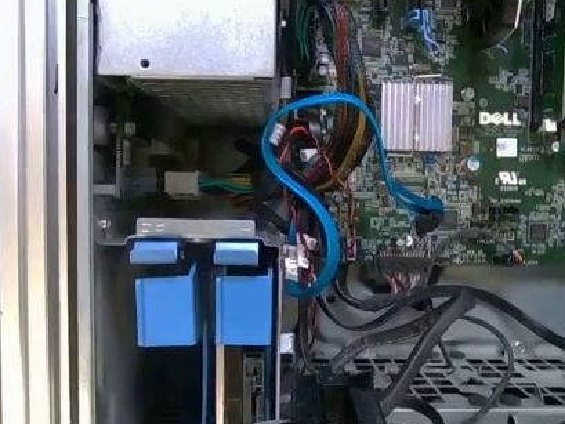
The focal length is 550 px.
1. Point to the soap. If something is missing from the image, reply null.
null
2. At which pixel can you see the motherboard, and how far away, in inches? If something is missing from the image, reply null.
[564, 153], 13.5 inches
